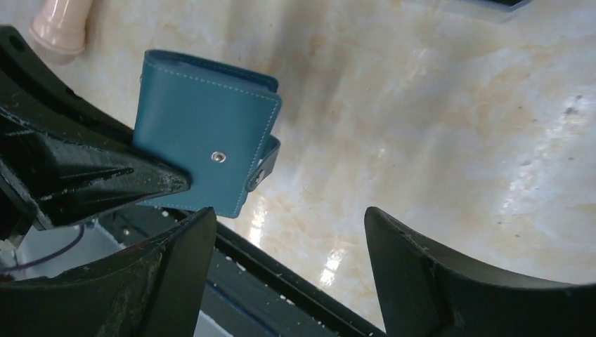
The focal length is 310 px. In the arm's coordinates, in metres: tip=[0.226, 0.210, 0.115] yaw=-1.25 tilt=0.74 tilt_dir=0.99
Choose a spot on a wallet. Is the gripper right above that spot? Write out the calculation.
Wallet: pixel (209, 102)
Going straight down, the gripper lands at: (358, 162)
Offset right in the picture ≈ -0.059 m
Offset up in the picture ≈ 0.049 m
Picture right, in the arm's axes = (cos(yaw), sin(yaw)) = (cos(-1.25), sin(-1.25)) = (0.315, -0.949)
Picture up, in the arm's axes = (-sin(yaw), cos(yaw)) = (0.949, 0.315)
Move = offset right × picture right + offset up × picture up = -0.059 × (0.315, -0.949) + 0.049 × (0.949, 0.315) = (0.028, 0.071) m
Goal = tip + move = (0.226, 0.210) + (0.028, 0.071) = (0.254, 0.281) m
Distance to move = √(0.028² + 0.071²) = 0.076 m
Lined up (within 0.02 m)? 0.076 ≥ 0.02, so no
